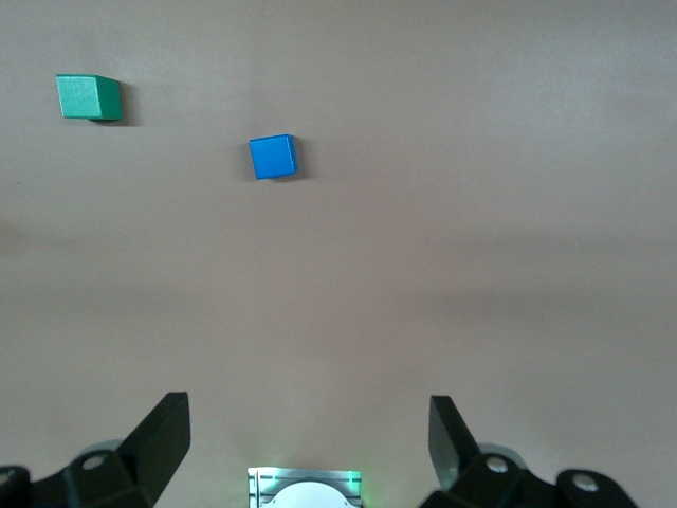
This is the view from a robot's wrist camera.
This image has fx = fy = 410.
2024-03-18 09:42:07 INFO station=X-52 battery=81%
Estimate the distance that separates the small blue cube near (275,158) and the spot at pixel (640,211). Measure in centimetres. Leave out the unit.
51.7
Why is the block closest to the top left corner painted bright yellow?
It's green, not yellow.
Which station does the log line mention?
X-52
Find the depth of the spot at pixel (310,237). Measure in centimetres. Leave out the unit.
58.7
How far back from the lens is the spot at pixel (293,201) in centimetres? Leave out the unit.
57.4
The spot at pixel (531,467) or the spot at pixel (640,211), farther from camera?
spot at pixel (531,467)
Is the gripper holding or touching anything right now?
No, the gripper is open and isn't holding or touching anything.
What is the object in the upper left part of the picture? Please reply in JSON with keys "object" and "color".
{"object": "block", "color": "green"}
